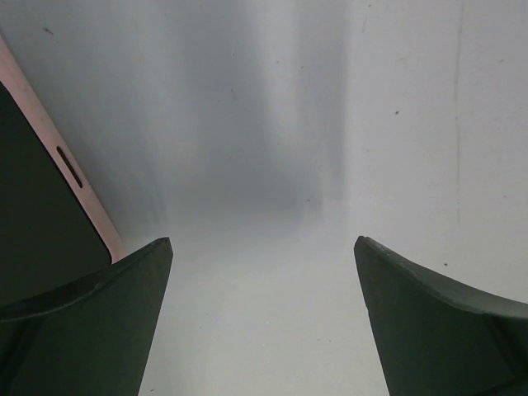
left or right of the gripper, the pink-cased phone near <13, 80>? Left.
Depth estimate for the pink-cased phone near <13, 80>, please. (in millimetres) Roughly is fine. 122 millimetres.
